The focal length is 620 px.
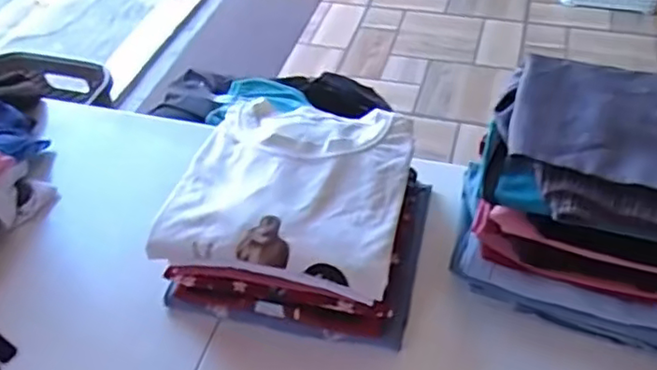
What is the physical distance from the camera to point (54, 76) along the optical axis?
140.7cm

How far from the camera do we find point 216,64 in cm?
215.0

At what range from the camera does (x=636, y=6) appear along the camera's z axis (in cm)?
222.5

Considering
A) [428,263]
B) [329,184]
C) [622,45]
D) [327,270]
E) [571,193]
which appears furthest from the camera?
[622,45]

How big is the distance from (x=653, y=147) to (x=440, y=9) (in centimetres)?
198.9

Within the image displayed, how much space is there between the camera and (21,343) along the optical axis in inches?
26.66

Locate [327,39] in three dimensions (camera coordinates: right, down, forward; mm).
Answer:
(-3, -543, 2301)

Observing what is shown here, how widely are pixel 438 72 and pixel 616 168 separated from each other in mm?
1654

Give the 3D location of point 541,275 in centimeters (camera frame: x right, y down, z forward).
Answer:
(20.0, 8.4, 58.7)

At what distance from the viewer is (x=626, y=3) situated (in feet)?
7.314

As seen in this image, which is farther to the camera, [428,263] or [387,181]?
[428,263]

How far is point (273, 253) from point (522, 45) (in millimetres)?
1860

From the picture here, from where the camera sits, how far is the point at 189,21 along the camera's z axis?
2439 mm

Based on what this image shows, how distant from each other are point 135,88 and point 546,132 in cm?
181.7

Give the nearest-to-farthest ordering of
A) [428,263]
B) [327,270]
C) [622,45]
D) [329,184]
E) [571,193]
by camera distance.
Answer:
[571,193] < [327,270] < [329,184] < [428,263] < [622,45]

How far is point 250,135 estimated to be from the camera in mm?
684

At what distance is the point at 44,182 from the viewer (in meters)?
0.812

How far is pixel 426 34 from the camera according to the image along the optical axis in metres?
2.286

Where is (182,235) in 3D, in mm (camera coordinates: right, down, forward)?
(-139, 48, 599)

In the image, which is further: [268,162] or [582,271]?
[268,162]

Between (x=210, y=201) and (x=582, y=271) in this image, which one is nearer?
(x=582, y=271)

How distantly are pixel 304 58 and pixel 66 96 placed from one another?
0.975 m

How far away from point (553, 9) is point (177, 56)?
1417 mm
